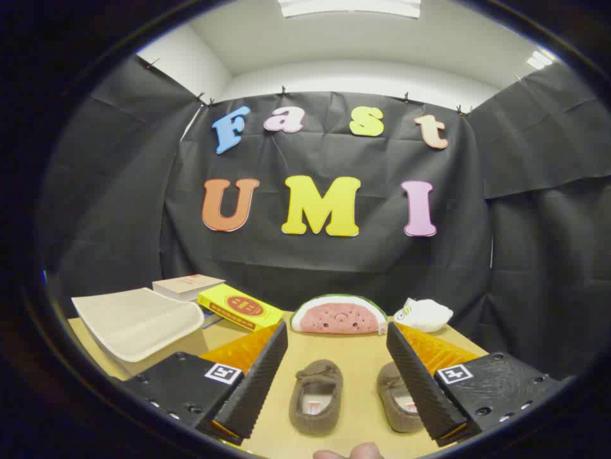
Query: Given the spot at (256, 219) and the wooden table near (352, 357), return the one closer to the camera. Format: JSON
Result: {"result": "wooden table near (352, 357)"}
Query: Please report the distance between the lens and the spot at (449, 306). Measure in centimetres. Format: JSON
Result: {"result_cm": 73.1}
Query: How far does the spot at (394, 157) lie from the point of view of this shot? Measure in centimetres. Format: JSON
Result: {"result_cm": 89.5}
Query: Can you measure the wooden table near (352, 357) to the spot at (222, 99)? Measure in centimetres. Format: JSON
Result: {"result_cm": 178.9}
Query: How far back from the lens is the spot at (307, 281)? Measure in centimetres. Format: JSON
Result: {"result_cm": 90.0}
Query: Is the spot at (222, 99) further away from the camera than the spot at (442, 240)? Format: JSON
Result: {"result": true}
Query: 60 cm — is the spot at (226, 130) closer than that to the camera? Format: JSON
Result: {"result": false}
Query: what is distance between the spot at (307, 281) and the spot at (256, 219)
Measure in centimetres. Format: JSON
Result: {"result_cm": 41.0}
